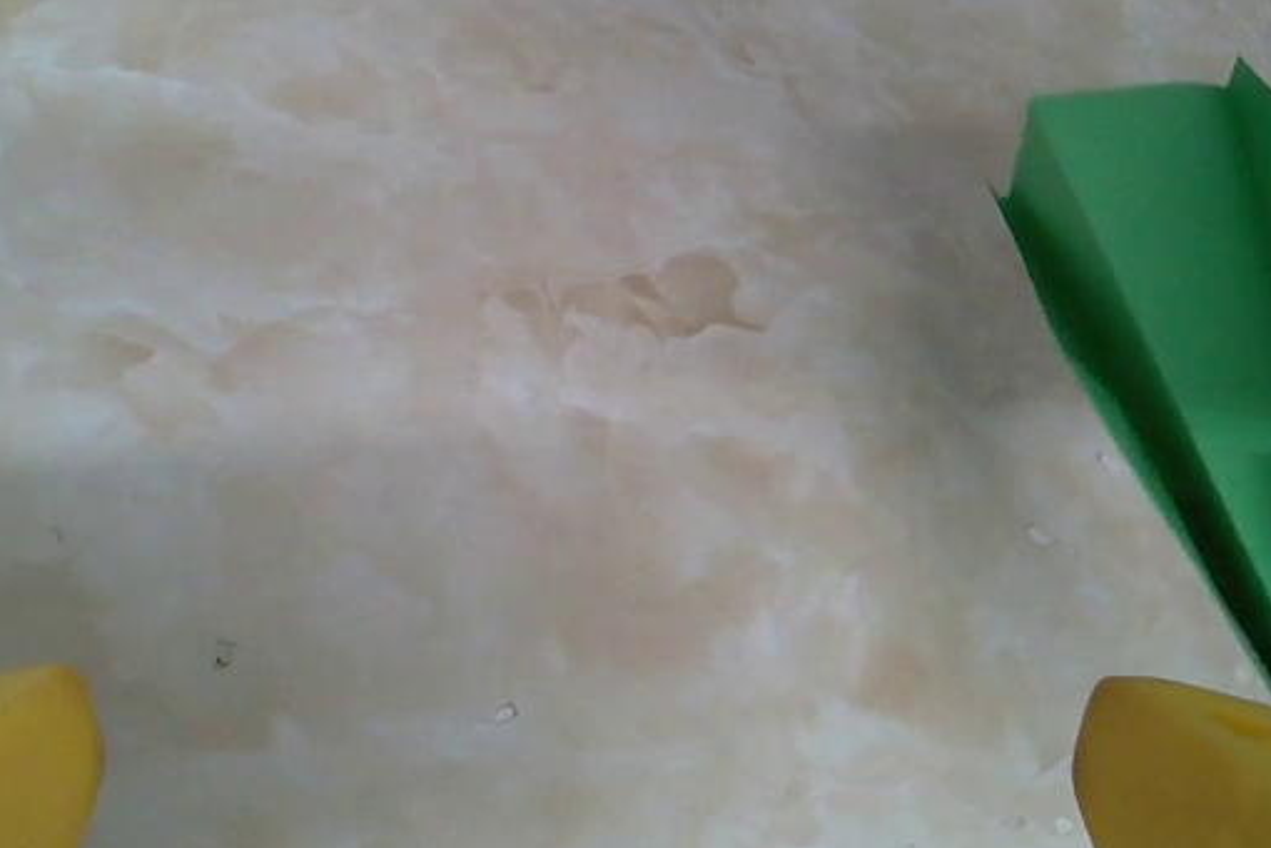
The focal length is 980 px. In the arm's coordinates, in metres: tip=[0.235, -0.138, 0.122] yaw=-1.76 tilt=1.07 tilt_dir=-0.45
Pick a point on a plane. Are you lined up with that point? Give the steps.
Plane: pixel (1219, 345)
Going straight down, the gripper lands at: (325, 835)
Gap right in the image ≈ 0.166 m
Gap up in the image ≈ 0.099 m
Image right, in the arm's axes = (cos(yaw), sin(yaw)) = (cos(-1.76), sin(-1.76)) = (-0.188, -0.982)
Image up, in the arm's axes = (-sin(yaw), cos(yaw)) = (0.982, -0.188)
Move = gap right × image right + gap up × image up = 0.166 × (-0.188, -0.982) + 0.099 × (0.982, -0.188) = (0.066, -0.182) m
Target = tip + move = (0.235, -0.138) + (0.066, -0.182) = (0.301, -0.320) m
Length of the move = √(0.066² + (-0.182)²) = 0.194 m
Lined up (within 0.02 m)? 0.194 ≥ 0.02, so no
